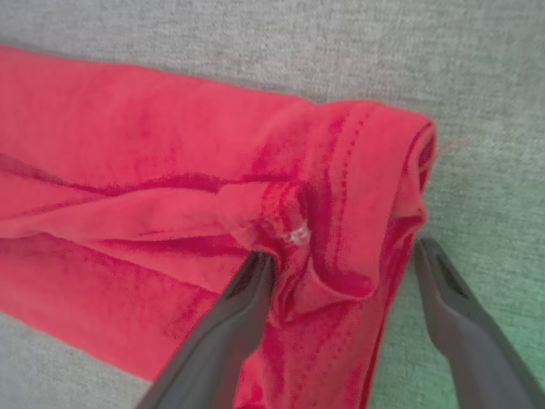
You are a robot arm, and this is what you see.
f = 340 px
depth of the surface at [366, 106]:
3.0 inches.
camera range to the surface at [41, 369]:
6.6 inches.
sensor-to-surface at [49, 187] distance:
5.2 inches.
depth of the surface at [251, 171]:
3.7 inches.
